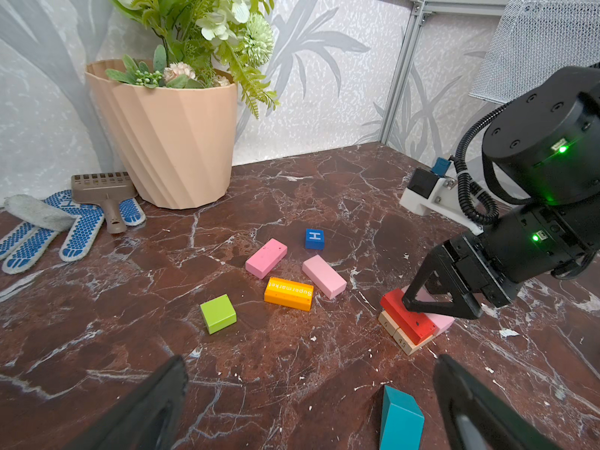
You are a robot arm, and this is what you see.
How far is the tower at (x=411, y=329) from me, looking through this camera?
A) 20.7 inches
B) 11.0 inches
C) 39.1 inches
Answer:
B
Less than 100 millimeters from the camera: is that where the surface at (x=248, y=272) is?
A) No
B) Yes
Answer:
A
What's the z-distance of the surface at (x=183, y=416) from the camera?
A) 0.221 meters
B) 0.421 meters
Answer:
A
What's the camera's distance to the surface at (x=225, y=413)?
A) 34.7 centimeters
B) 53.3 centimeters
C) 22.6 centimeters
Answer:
C
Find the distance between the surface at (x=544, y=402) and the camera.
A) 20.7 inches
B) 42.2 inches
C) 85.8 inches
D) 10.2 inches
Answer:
D
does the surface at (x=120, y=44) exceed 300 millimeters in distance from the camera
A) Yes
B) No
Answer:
A
